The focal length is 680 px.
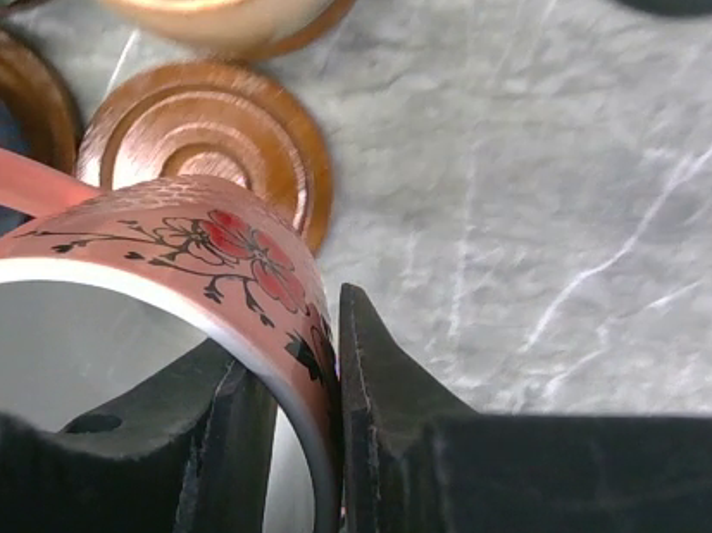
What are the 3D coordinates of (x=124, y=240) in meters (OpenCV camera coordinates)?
(-0.035, -0.004, 0.102)

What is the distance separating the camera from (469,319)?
31.0cm

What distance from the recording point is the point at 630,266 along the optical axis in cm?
30.3

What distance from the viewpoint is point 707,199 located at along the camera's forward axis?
0.964 feet

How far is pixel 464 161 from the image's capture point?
28.9cm

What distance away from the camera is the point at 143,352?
0.174 metres

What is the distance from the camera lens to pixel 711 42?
0.275 meters

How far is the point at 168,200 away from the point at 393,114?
0.548ft

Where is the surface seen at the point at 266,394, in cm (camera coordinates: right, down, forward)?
(-1.5, 2.0, 11.1)

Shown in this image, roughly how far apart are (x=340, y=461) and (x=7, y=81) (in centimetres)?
24.0

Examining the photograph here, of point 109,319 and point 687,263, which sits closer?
point 109,319

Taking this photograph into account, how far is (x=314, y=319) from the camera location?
126mm

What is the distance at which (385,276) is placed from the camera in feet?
0.999

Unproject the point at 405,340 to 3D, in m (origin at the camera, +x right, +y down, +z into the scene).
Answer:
(0.023, 0.033, 0.314)

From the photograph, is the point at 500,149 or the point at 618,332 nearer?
the point at 500,149

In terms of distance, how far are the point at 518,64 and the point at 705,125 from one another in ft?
0.275

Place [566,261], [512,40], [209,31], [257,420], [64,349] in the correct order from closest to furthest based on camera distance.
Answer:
1. [257,420]
2. [64,349]
3. [209,31]
4. [512,40]
5. [566,261]

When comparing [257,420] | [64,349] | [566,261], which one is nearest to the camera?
[257,420]

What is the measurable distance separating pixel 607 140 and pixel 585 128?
0.036 ft

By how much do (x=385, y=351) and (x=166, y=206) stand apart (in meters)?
0.053

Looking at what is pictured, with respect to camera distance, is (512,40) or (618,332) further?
(618,332)

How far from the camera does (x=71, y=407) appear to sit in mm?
155

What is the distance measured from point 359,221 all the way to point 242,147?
0.060 meters
